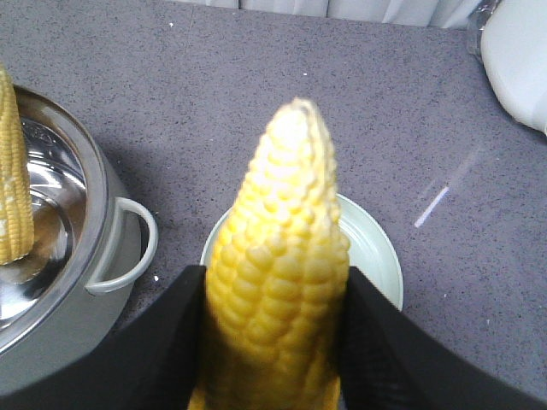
- how far is it the surface at <205, 129> to the surface at <426, 75>
(in cm) Leave out the unit.
= 29.0
- how far is it the surface at <449, 261> to the surface at <314, 364>
(in cm) Leave out the unit.
= 36.7
- how far is it the surface at <452, 385> to the surface at <461, 391>
(in cm) Leave out the unit.
= 0.2
- How far is the surface at <426, 75> from me, looking through this camera, in cm? Leave out the unit.
= 54.1
- How much further from the camera does the surface at <389, 76> appear to be than the surface at <461, 391>, in cm? Leave out the unit.
= 47.5
- For this photo, is the surface at <314, 364> or the surface at <452, 385> closer to the camera?
= surface at <452, 385>
